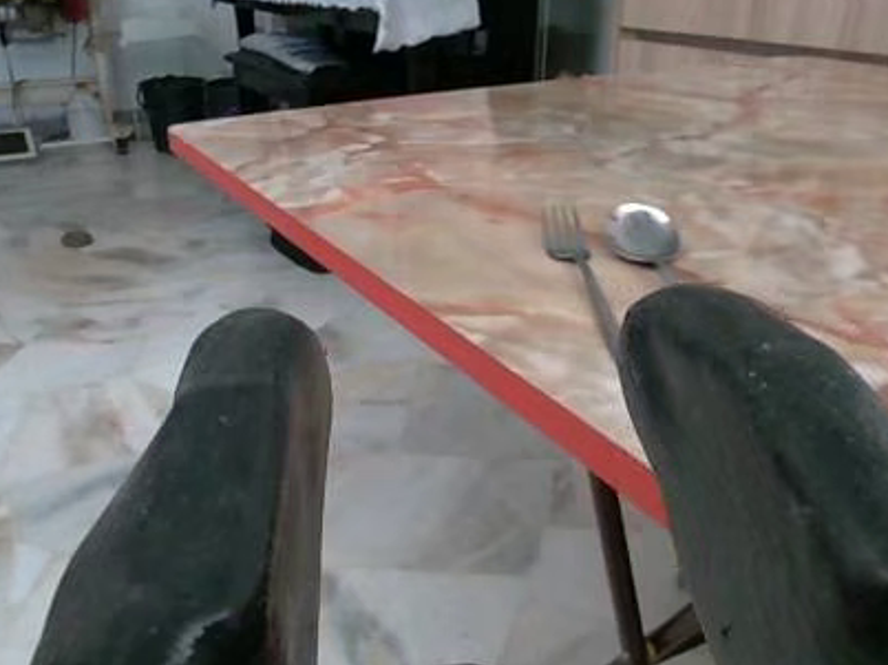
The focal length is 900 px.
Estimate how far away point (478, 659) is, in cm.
123.3
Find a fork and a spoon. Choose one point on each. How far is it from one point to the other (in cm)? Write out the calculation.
Fork: at (564, 241), depth ≈ 50.8 cm
Spoon: at (643, 230), depth ≈ 48.2 cm
Offset in the image plane ≈ 3.8 cm
Depth offset = 50.8 - 48.2 = 2.6 cm
Distance = √(offset in the image plane² + depth offset²) = √(3.8² + 2.6²) = 4.6 cm
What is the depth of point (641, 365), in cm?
10.1
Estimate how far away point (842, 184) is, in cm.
62.8
